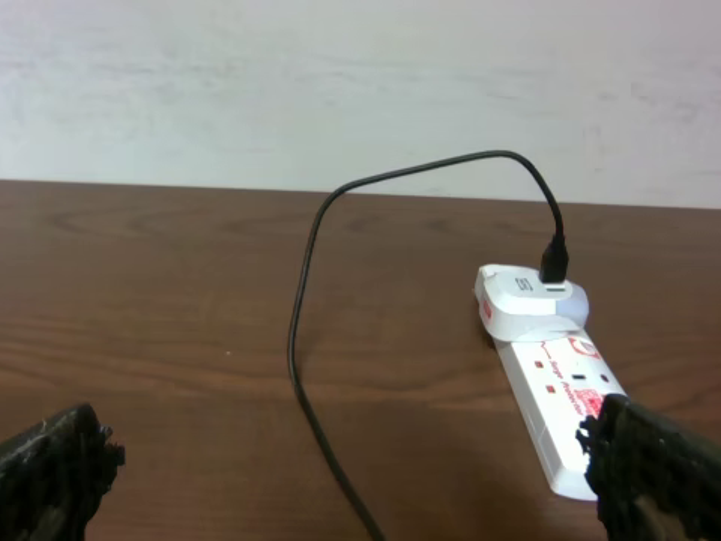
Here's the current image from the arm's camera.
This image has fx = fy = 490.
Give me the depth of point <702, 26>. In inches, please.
20.8 inches

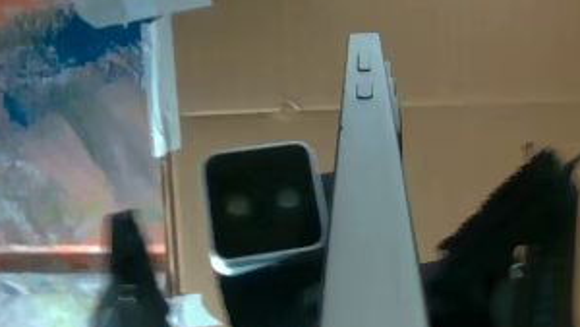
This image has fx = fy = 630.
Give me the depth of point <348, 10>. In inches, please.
33.3 inches

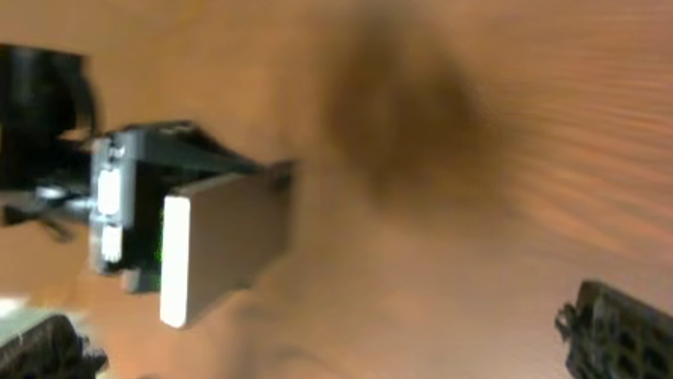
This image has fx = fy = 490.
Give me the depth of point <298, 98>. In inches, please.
22.8 inches

